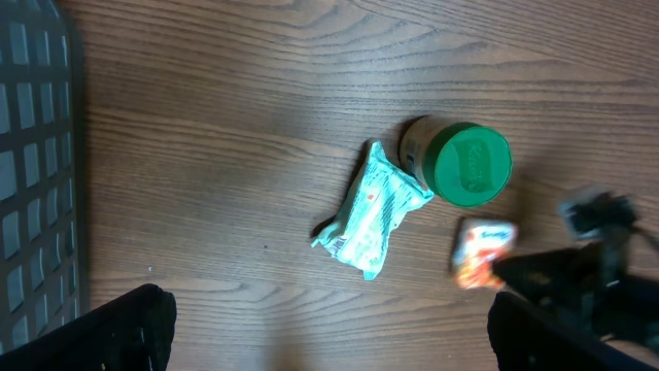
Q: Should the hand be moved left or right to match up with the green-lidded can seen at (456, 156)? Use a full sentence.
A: The lateral correction needed for the green-lidded can seen at (456, 156) is to the right.
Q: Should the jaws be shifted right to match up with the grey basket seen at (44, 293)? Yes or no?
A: No.
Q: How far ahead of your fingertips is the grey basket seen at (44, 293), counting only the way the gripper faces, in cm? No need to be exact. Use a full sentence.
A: For the fingertips to be even with the grey basket seen at (44, 293), the arm must advance 10 cm.
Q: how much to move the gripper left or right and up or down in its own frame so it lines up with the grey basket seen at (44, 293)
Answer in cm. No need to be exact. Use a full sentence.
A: The in-plane displacement from the gripper axis to the grey basket seen at (44, 293) amounts to 20 cm left and 10 cm down.
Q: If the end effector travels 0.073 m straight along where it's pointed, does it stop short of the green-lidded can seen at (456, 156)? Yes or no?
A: Yes.
